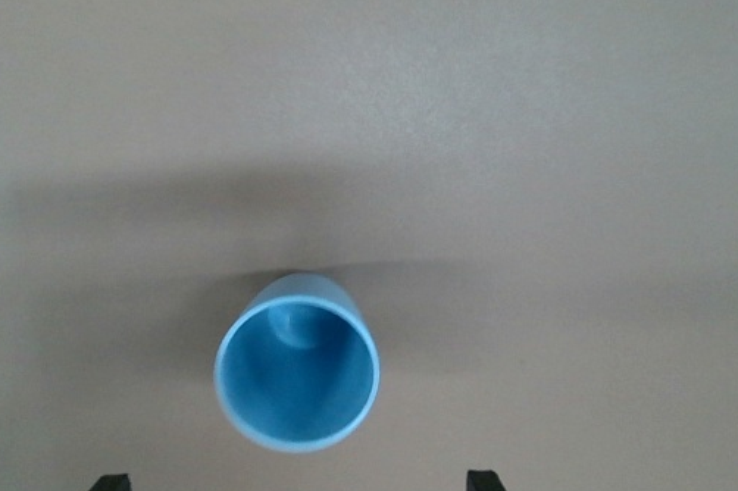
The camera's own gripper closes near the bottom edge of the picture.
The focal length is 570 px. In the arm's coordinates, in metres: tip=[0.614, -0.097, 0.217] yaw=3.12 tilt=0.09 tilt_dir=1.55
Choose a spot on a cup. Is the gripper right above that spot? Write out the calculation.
Cup: pixel (296, 375)
Going straight down, the gripper lands at: (317, 297)
Offset right in the picture ≈ -0.013 m
Offset up in the picture ≈ -0.041 m
Picture right, in the arm's axes = (cos(yaw), sin(yaw)) = (cos(3.12), sin(3.12)) = (-1.000, 0.022)
Picture up, in the arm's axes = (-sin(yaw), cos(yaw)) = (-0.022, -1.000)
Move = offset right × picture right + offset up × picture up = -0.013 × (-1.000, 0.022) + (-0.041) × (-0.022, -1.000) = (0.014, 0.041) m
Goal = tip + move = (0.614, -0.097) + (0.014, 0.041) = (0.628, -0.056) m
Distance to move = √(0.014² + 0.041²) = 0.043 m
Lined up (within 0.02 m)? 0.043 ≥ 0.02, so no
